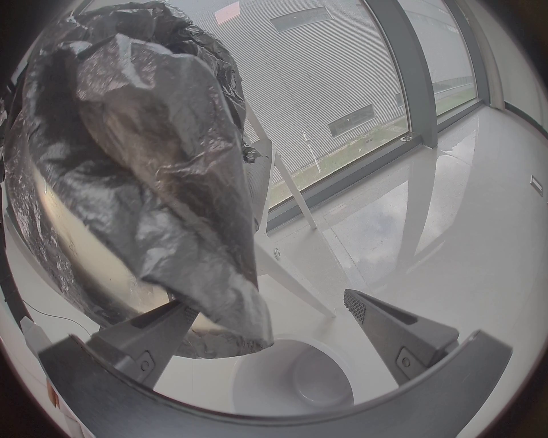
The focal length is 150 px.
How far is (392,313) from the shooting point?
4.9 centimetres

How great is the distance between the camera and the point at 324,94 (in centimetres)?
48.7

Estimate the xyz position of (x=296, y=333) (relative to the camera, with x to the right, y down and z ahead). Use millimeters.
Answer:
(70, 352, 387)

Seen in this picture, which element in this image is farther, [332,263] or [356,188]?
[356,188]

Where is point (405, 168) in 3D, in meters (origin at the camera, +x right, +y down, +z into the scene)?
(0.637, -0.252, 0.544)

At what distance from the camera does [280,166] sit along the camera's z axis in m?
0.449

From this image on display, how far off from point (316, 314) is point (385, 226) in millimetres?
385

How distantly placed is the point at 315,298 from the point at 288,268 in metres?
0.114

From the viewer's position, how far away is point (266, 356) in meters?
0.218

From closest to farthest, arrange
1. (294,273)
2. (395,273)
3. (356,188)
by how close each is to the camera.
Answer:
(294,273), (395,273), (356,188)

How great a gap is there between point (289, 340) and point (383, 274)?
0.346 metres

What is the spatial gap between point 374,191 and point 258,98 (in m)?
0.627

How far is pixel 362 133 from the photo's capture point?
601 mm

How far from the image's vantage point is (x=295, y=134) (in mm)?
583

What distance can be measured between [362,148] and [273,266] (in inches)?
31.35

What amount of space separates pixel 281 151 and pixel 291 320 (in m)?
0.672

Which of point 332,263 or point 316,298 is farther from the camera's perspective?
point 332,263

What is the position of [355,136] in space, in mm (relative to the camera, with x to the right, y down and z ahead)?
(403, -412, 610)

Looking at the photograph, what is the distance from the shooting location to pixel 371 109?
1.732 feet

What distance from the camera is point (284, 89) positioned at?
1.535 feet

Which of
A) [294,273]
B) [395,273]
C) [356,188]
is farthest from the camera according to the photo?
[356,188]

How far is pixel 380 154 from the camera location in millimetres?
620

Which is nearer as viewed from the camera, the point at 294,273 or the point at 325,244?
the point at 294,273
